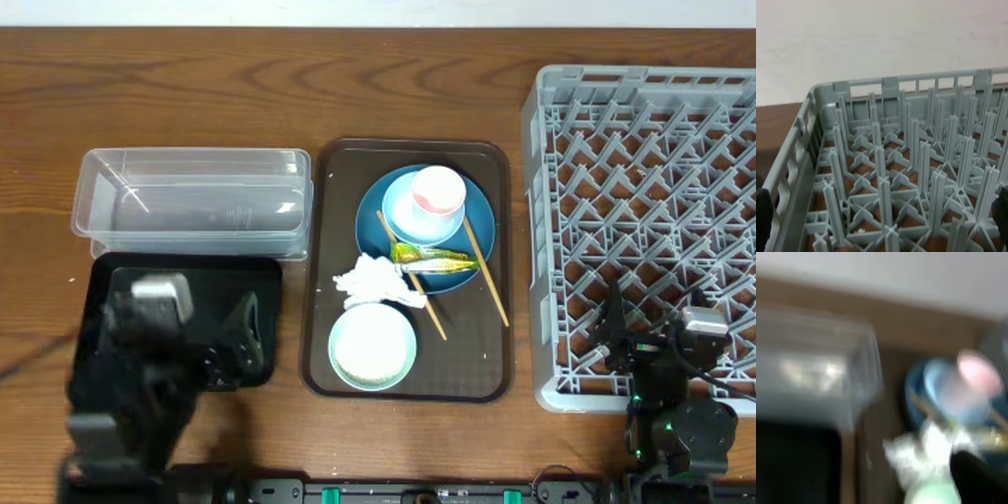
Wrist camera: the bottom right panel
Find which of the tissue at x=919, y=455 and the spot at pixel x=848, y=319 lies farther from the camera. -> The spot at pixel x=848, y=319.
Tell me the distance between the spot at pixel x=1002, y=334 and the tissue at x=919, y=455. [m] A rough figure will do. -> ~0.37 meters.
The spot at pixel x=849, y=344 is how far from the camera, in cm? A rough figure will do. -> ~38 centimeters.
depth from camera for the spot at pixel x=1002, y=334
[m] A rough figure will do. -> ~0.55 meters.
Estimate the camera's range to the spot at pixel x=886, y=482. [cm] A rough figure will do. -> ~32 centimeters.
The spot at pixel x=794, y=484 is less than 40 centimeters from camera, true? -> Yep.
